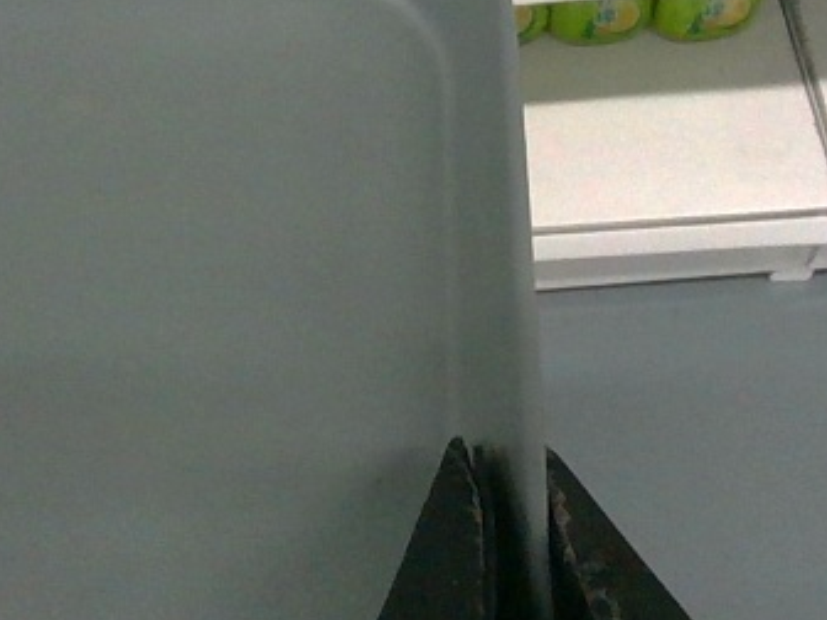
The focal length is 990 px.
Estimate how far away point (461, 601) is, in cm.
7.4
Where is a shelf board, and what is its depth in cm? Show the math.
Position in the image: (680, 163)
Endpoints: (672, 43), (690, 273)
Size in pixels = sqrt((690 - 672)^2 + (273 - 43)^2) = 231 px
True size: about 22.3 cm
Distance = focal length * true size / size in pixels = 990 * 22.3 / 231 = 95.6 cm
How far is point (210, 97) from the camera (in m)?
0.134
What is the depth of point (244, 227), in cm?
12.3
